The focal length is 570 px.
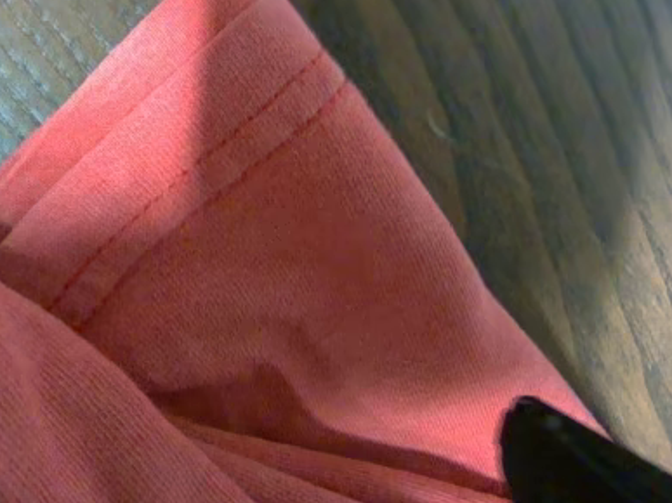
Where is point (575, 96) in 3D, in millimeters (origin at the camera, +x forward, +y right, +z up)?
(135, 54, 36)

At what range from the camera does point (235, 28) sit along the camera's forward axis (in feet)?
0.309

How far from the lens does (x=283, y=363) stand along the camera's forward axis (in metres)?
0.111

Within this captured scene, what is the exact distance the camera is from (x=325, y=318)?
0.112 m

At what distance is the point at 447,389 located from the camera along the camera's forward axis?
0.402ft

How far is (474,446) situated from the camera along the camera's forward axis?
0.129 m

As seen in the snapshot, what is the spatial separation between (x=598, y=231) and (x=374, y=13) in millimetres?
80

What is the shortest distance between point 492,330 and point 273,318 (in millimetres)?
47

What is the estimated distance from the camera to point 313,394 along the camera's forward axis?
0.115 meters

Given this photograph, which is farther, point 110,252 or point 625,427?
point 625,427

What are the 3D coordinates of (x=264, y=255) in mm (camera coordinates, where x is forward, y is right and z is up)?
(105, -14, -1)

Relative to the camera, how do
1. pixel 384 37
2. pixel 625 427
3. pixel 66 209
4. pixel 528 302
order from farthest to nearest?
pixel 625 427, pixel 528 302, pixel 384 37, pixel 66 209

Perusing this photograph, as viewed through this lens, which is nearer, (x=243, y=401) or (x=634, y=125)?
(x=243, y=401)

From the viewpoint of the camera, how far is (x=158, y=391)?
0.338 ft

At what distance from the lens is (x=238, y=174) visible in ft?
0.327

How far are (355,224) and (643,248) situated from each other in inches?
3.50

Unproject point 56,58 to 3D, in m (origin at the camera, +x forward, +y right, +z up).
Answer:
(0.088, -0.047, 0.032)

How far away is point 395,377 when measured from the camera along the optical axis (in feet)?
0.390

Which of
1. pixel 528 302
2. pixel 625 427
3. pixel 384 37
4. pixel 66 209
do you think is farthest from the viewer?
pixel 625 427

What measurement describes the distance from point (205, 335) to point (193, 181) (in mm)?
29

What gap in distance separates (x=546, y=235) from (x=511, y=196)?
0.015 meters

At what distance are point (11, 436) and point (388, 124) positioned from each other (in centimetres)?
8.7

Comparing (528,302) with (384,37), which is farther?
(528,302)
